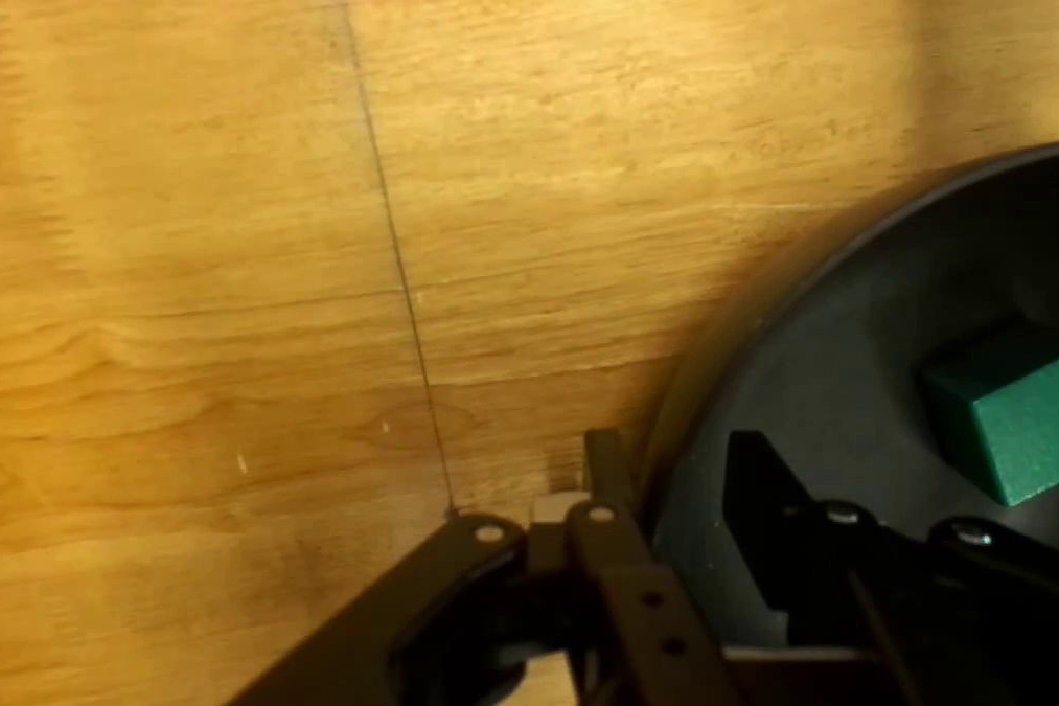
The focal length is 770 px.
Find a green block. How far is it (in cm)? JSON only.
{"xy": [1040, 430], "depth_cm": 17.7}
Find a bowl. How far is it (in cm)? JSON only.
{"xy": [821, 356], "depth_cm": 18.7}
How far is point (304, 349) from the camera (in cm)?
18.6
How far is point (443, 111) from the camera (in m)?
0.18
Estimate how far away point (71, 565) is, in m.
0.19
